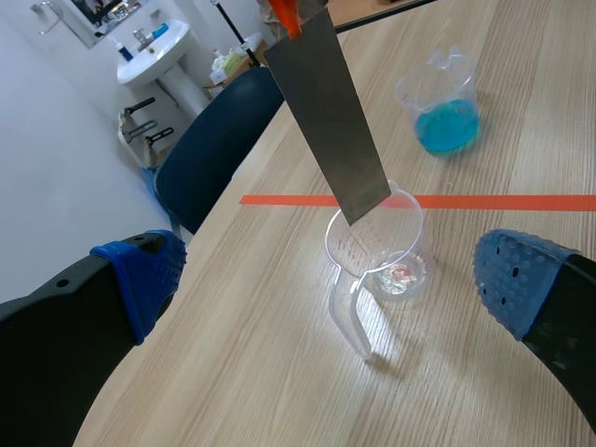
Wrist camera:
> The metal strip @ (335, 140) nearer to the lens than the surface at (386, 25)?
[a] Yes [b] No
a
